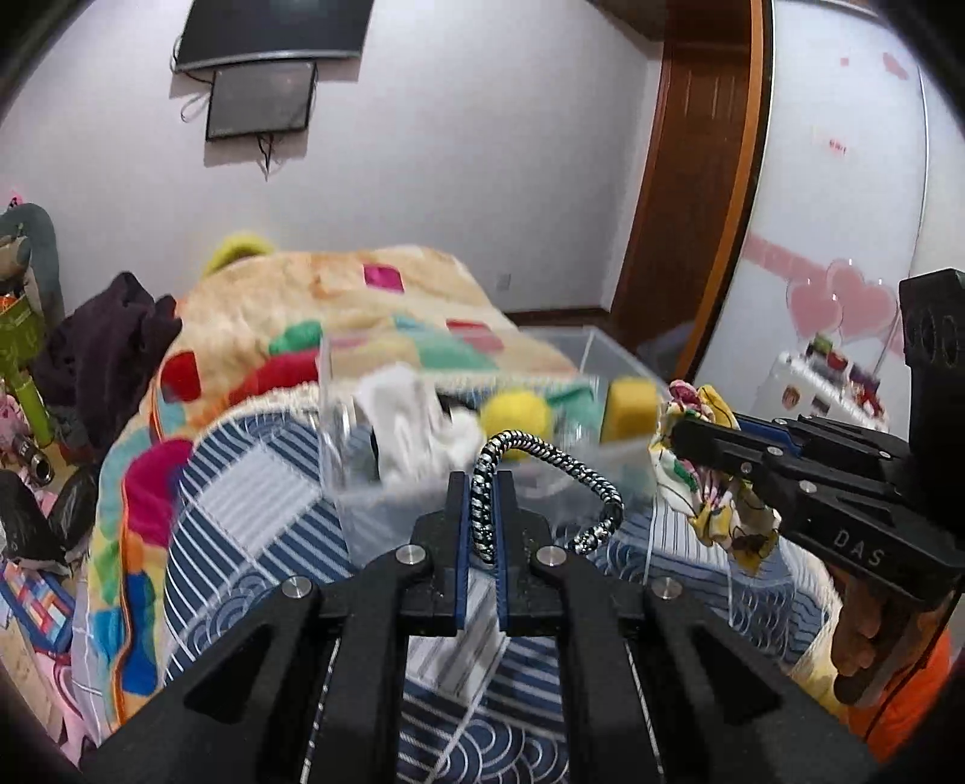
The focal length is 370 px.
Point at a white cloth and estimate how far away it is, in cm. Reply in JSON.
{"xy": [404, 404], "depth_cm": 21.7}
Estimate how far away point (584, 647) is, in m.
0.052
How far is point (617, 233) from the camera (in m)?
2.145
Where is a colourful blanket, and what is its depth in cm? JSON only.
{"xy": [338, 301], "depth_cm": 61.7}
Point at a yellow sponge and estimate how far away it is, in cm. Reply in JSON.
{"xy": [631, 404], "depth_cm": 22.3}
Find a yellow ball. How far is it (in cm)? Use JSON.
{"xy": [516, 413], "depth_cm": 22.7}
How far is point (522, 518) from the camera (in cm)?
9.9
